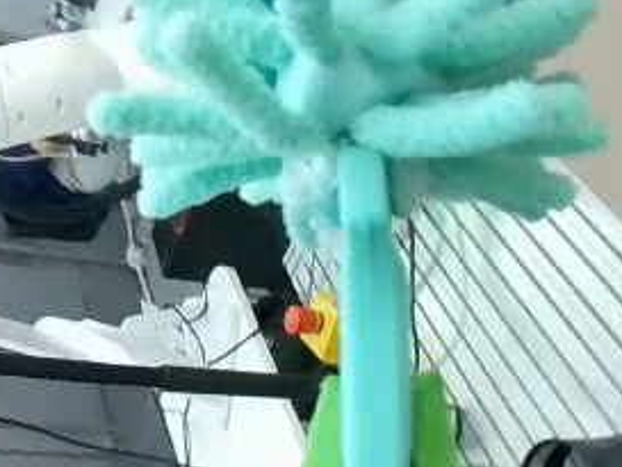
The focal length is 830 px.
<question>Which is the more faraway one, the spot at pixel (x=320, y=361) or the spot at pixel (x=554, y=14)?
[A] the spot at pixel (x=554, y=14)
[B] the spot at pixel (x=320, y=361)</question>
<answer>[B]</answer>
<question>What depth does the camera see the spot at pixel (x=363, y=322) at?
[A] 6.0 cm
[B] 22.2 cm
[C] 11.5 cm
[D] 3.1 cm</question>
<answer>[C]</answer>
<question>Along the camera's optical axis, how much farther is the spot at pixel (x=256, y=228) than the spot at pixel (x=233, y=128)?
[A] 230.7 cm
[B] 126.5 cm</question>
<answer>[A]</answer>
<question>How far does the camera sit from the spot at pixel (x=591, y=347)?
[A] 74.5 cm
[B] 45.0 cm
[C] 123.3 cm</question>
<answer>[A]</answer>
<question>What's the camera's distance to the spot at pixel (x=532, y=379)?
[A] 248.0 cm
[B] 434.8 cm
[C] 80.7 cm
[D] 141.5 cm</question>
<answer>[C]</answer>
